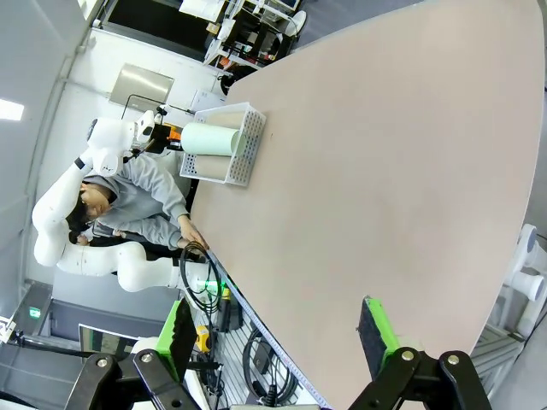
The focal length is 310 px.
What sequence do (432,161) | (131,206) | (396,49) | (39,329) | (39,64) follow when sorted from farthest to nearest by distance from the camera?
1. (39,329)
2. (39,64)
3. (131,206)
4. (396,49)
5. (432,161)

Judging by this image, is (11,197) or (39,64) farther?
(11,197)

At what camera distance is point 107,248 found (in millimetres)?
1012

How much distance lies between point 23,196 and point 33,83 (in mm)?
1549

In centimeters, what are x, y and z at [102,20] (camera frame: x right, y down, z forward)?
(-255.1, -286.9, 341.0)

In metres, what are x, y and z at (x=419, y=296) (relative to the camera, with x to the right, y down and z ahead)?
(0.156, 0.088, 0.301)

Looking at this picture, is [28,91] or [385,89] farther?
[28,91]

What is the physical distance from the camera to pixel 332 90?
1.764ft

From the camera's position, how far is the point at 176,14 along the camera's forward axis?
385.2 centimetres

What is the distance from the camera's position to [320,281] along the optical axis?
1.487ft

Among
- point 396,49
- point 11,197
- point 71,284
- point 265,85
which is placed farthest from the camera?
point 71,284

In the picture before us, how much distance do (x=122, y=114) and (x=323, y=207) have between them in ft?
14.042

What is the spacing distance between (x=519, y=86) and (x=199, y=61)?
15.418 feet

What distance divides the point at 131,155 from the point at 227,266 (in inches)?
16.78

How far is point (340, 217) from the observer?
1.473ft

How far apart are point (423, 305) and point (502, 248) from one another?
0.105 m

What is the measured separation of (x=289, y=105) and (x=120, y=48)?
4.304m

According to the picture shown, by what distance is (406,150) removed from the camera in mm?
363

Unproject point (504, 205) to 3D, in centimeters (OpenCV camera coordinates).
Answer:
(21.8, -0.9, 23.6)

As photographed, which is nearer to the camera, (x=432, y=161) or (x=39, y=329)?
(x=432, y=161)

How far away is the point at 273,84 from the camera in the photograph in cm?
80.3

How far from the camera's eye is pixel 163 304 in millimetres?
4534

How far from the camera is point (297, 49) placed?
2.891 metres
